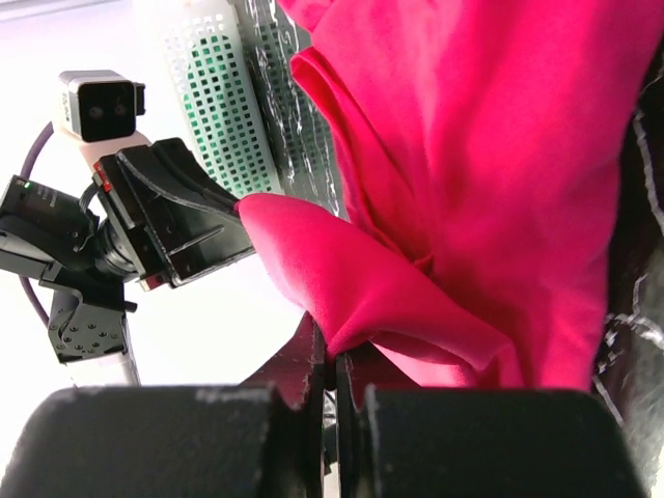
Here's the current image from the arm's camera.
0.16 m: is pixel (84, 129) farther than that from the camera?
Yes
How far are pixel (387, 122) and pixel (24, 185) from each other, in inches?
Approx. 10.8 in
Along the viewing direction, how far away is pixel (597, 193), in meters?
Approx. 0.105 m
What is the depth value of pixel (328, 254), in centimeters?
Approx. 13.6 cm
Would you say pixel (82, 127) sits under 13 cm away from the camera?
No
